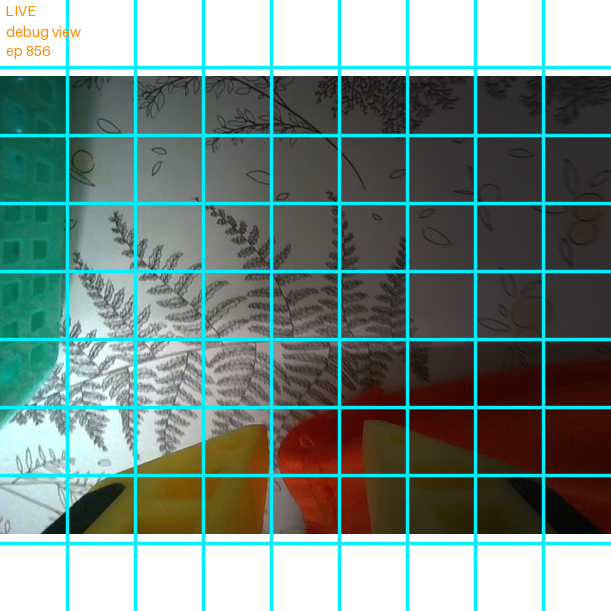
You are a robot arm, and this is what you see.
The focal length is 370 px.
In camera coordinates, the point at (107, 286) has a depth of 128 millimeters.
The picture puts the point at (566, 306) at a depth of 122 millimeters.
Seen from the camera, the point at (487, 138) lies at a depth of 115 millimeters.
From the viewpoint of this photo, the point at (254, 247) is 123 millimeters away.
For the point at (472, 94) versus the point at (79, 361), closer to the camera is the point at (472, 94).
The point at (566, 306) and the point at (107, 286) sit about 156 millimeters from each other.
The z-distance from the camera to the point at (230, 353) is 130 millimeters.
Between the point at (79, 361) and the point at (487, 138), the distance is 157 millimeters.
